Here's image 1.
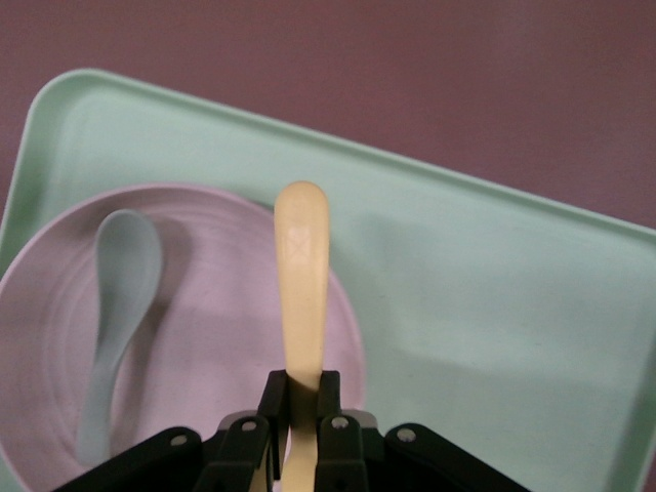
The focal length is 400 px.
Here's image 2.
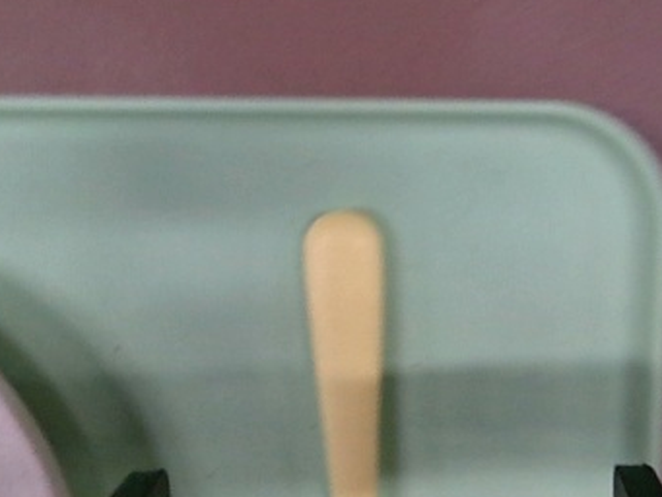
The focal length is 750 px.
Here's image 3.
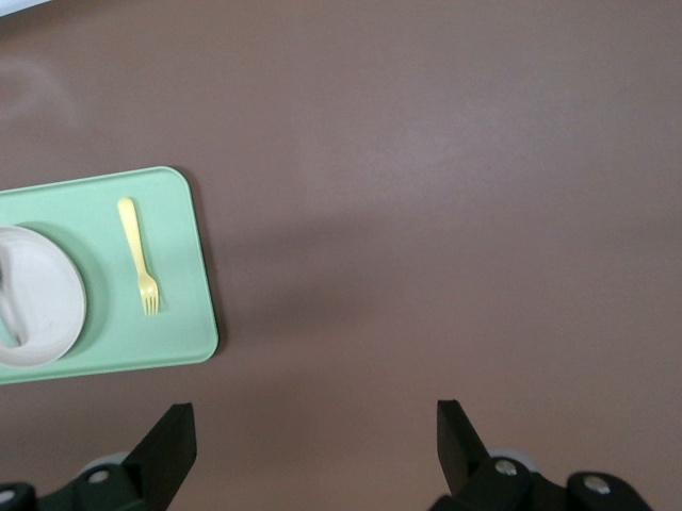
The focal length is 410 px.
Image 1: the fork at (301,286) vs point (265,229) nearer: the fork at (301,286)
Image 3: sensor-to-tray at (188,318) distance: 56.3 centimetres
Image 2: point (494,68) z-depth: 20.6 centimetres
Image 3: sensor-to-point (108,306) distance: 56.8 centimetres
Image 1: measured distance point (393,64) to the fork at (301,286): 14.9 centimetres
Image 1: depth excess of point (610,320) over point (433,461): 12.4 centimetres
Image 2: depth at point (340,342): 22.3 centimetres
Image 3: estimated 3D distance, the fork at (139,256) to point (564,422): 61.6 centimetres
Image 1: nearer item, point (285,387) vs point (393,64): point (285,387)
